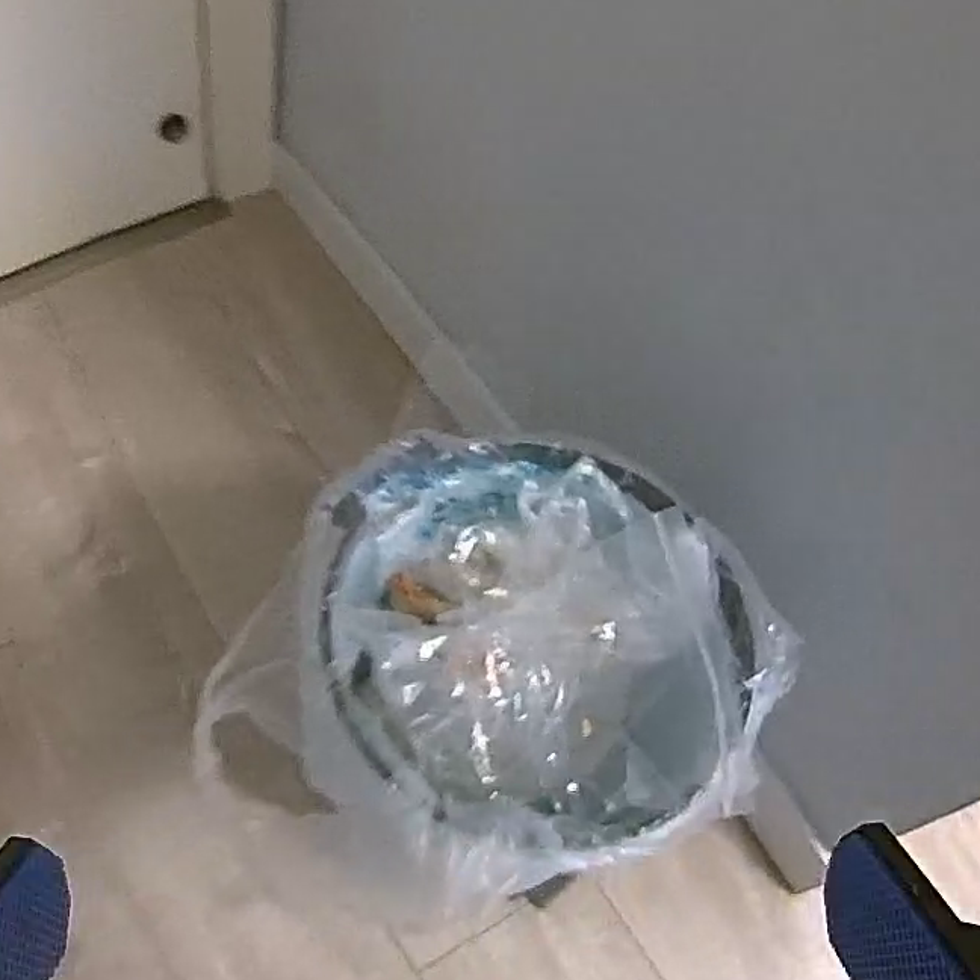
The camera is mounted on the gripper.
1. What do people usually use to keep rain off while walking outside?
An umbrella
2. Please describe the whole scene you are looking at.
You are looking down at a round bin with a clear plastic liner draped over its rim and some rubbish inside. It stands on a light wood-look floor beside a grey wall with a pale baseboard. A white door is at the upper left, and your two blue gripper tips show at the lower edges.
3. For a two-finger grasp, how wide is the round trash bin at pixel <711, 764>?
25.6 centimeters
4. I'd like the distance from the camera to the round trash bin at pixel <711, 764>.
43.6 centimeters
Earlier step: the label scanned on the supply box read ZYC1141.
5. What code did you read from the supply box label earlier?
ZYC1141
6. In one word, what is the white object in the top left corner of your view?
Door
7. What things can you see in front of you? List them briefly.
Lined bin, wall, door, baseboard, floor, gripper tips
